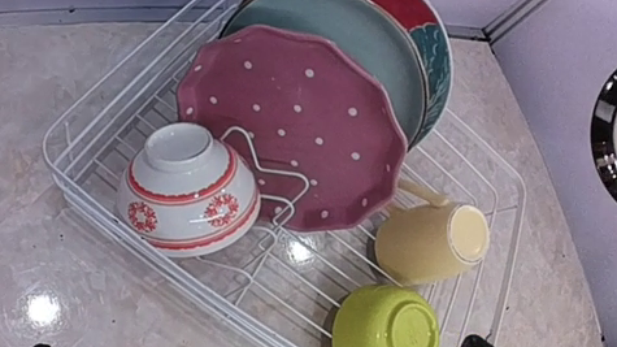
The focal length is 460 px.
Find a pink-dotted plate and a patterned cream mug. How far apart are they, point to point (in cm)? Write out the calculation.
Pink-dotted plate: pixel (317, 116), depth ~ 35.3 cm
Patterned cream mug: pixel (433, 241), depth ~ 38.5 cm
Difference across the image ~ 15.6 cm
Depth difference = 38.5 - 35.3 = 3.2 cm
Total distance = sqrt(difference across the image**2 + depth difference**2) = sqrt(15.6**2 + 3.2**2) = 15.9 cm
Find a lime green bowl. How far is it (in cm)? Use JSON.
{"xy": [386, 332], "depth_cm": 36.1}
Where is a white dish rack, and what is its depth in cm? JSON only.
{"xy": [277, 285], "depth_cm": 42.2}
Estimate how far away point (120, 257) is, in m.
0.38
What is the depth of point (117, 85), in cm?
44.5
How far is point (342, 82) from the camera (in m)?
0.33
